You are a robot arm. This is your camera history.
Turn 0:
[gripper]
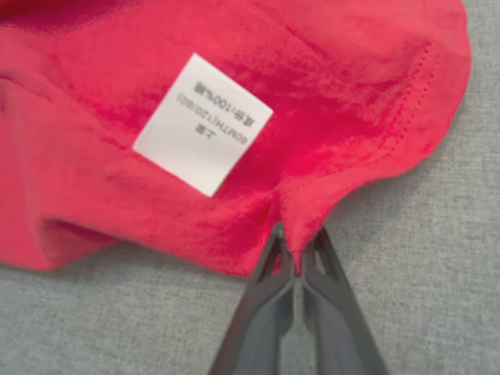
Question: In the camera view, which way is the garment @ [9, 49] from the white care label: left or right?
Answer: left

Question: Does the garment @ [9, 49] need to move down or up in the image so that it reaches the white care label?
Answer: down

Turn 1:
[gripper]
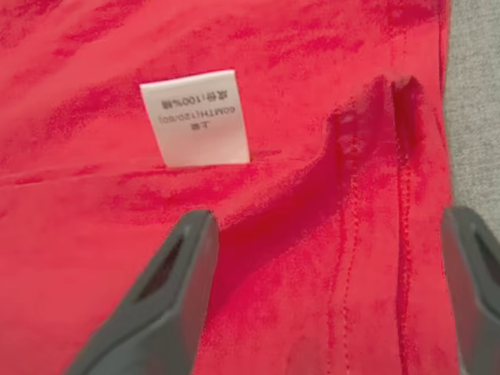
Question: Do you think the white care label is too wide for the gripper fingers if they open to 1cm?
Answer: Yes.

